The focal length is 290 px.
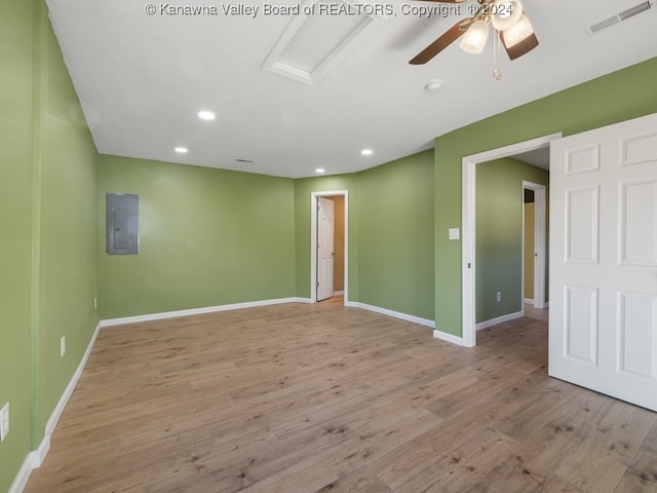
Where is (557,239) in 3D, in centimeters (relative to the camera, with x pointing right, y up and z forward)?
(199, 6, 247)

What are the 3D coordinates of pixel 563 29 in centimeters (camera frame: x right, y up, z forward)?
(145, 134, 176)

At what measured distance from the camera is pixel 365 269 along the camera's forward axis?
204 inches

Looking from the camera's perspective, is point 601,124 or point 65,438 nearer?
point 65,438

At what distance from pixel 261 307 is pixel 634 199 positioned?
16.3 feet

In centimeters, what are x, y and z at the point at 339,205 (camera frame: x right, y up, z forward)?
(26, 99, 699)

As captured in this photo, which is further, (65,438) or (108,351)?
(108,351)

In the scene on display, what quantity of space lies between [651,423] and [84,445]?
3.61m

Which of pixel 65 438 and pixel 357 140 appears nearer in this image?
pixel 65 438

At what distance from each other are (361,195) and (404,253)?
1435 millimetres

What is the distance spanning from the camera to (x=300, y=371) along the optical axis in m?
2.69

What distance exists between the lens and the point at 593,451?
1.65 m

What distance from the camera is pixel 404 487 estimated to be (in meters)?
1.41

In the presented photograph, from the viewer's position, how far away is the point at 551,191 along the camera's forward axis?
249 centimetres

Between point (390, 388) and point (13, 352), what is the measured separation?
7.64 ft

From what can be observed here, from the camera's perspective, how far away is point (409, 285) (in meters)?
4.41

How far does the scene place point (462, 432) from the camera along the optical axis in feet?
5.93

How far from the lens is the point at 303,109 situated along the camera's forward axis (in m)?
2.77

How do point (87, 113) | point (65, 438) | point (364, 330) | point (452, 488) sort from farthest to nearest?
point (364, 330), point (87, 113), point (65, 438), point (452, 488)

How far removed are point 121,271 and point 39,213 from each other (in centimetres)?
312

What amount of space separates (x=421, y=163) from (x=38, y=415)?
177 inches

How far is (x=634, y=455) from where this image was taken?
1613 mm

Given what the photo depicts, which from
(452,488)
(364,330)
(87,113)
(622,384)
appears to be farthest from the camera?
(364,330)
